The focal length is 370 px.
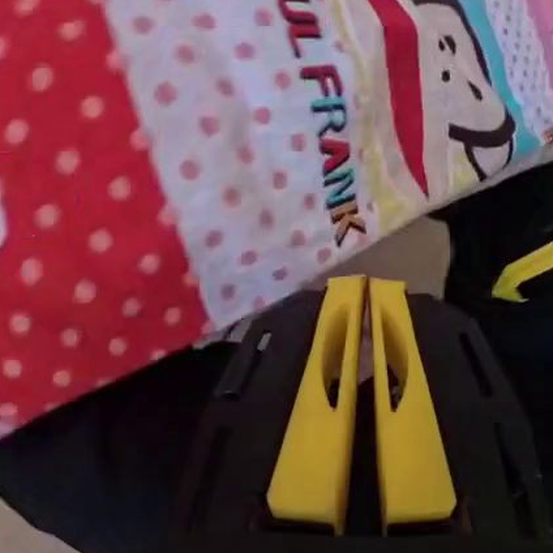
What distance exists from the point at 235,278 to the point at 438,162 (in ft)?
0.507

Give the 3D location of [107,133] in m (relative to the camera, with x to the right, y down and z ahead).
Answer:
(-0.062, -0.050, 0.123)

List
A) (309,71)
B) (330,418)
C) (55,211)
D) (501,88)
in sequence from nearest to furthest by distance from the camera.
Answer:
(330,418) → (55,211) → (309,71) → (501,88)

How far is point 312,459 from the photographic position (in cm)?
6.8

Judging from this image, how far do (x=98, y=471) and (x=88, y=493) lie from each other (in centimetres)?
1.4

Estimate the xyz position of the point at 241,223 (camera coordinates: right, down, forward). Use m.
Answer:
(-0.016, -0.023, 0.164)

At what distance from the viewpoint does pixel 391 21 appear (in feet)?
0.570

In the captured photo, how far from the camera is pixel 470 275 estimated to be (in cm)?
51.3

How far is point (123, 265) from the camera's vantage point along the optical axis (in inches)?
5.52

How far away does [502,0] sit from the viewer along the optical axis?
22.8 centimetres

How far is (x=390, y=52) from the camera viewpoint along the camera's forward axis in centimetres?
17.7

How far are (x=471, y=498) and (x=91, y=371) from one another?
0.149 metres

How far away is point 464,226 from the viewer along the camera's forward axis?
52.5 cm

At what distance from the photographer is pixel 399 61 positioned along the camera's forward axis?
0.599 ft

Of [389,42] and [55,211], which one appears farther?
[389,42]

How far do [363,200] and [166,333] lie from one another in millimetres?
120

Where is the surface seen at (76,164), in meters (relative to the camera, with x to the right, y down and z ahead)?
(-0.072, -0.038, 0.119)

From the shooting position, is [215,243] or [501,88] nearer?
[215,243]

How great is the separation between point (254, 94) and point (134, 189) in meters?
0.061

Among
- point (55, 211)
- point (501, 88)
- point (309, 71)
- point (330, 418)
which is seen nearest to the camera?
point (330, 418)

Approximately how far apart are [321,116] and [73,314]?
0.136 meters

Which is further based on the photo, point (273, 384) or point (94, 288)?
point (94, 288)

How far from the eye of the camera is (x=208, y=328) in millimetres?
179
